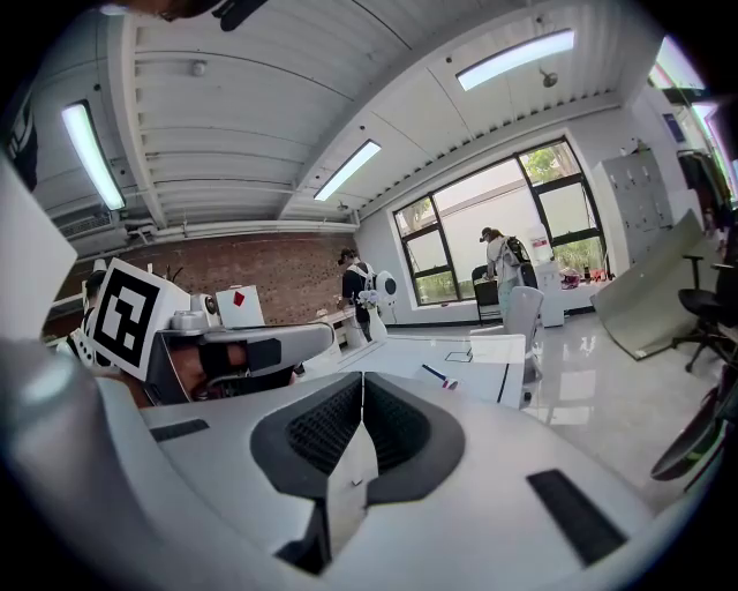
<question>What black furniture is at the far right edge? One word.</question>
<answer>Chair</answer>
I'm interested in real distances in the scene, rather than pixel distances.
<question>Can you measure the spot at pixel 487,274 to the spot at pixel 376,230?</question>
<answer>About 2.47 meters</answer>
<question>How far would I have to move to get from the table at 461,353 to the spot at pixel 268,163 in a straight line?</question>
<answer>About 2.63 meters</answer>
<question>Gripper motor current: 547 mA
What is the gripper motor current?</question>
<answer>547 mA</answer>
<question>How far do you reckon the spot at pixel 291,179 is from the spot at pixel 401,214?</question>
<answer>About 2.36 meters</answer>
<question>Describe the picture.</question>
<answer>A fisheye view from a gripper shows a bright workshop with a white table, a brick wall, large windows and people standing in the background.</answer>
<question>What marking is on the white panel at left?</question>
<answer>It has a black and white square pattern like a fiducial marker.</answer>
